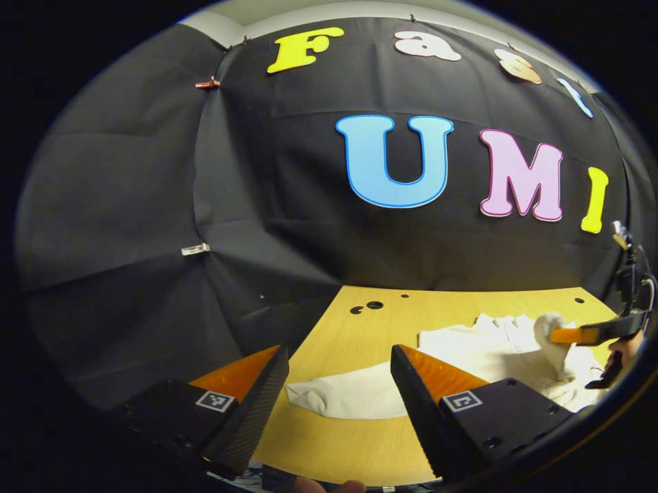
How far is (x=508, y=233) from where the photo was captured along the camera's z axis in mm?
500

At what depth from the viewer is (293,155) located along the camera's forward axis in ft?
1.903

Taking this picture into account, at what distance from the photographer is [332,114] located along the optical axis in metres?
0.502

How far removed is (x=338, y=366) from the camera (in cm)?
37.8

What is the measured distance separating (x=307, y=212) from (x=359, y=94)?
429 millimetres

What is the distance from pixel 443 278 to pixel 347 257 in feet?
1.083

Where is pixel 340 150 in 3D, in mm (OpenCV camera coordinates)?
(28, -297, 542)

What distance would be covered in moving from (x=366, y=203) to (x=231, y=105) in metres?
0.603

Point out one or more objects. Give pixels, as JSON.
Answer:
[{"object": "table", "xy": [340, 438]}]

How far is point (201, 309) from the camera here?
0.564 metres

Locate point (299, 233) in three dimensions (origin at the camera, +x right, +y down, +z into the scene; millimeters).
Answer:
(-91, -45, 679)

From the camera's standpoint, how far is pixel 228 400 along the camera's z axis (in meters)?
0.061

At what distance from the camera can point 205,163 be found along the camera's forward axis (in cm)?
56.0

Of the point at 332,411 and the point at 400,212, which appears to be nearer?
the point at 332,411

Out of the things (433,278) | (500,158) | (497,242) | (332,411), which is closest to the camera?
(332,411)

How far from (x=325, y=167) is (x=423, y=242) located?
1.218 ft

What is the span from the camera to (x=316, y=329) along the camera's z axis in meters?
0.525

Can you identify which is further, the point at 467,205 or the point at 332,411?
the point at 467,205
